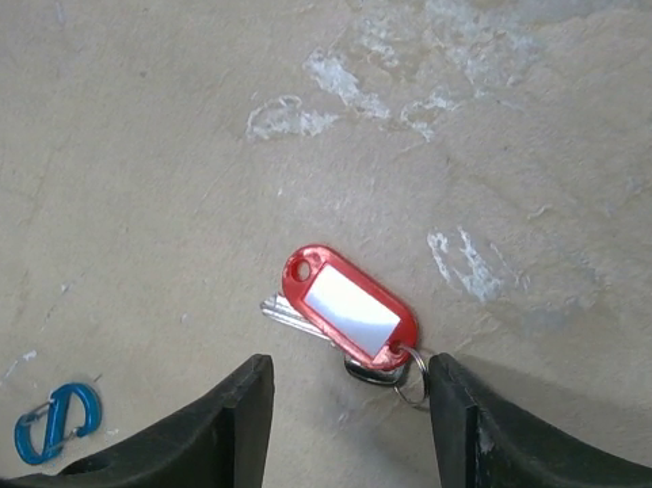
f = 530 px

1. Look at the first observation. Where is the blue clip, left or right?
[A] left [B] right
A
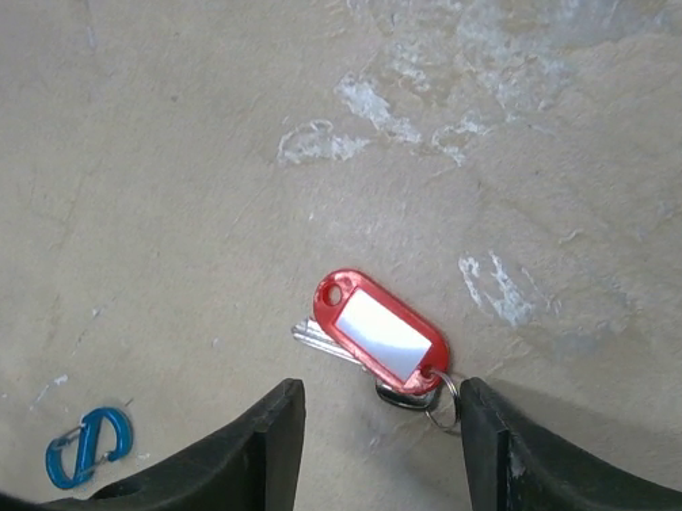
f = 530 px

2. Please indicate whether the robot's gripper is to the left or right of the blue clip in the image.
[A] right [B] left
A
